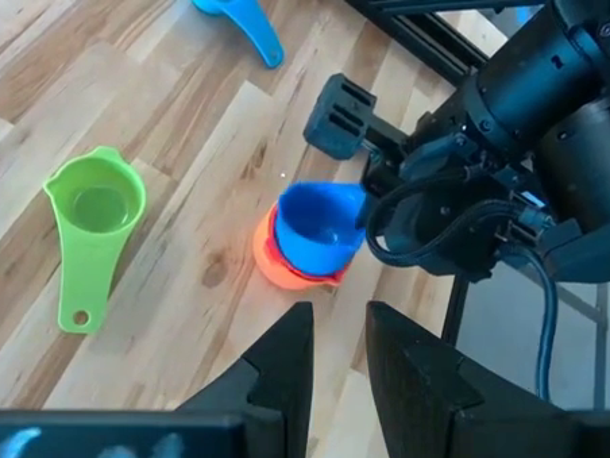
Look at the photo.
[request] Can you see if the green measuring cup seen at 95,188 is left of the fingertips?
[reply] Yep.
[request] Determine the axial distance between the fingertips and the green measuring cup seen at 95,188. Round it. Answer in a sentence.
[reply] Counting only the direction the gripper points, the green measuring cup seen at 95,188 is ahead of the jaw tips by 10 in.
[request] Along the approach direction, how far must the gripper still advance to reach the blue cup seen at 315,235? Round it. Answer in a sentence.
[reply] The approach-axis offset between the TCP and the blue cup seen at 315,235 is 9 in.
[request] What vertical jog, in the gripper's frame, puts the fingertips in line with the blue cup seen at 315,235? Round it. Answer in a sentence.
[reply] For the arm to point straight at the blue cup seen at 315,235, its up/down shift in the gripper's frame is 2 in down.
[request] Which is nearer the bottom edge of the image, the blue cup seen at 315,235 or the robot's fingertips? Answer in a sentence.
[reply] The robot's fingertips are nearer the bottom of the image than the blue cup seen at 315,235.
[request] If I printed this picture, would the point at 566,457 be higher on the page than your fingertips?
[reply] Nope.
